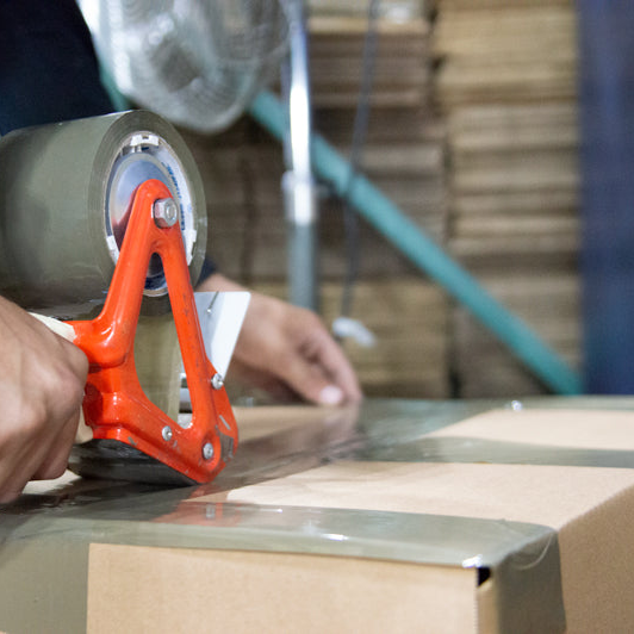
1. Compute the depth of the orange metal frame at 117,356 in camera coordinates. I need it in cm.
Roughly 64.2 cm.
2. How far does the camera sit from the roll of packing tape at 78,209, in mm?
Roughly 646 mm.
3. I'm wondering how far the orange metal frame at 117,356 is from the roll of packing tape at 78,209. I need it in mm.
Roughly 74 mm.
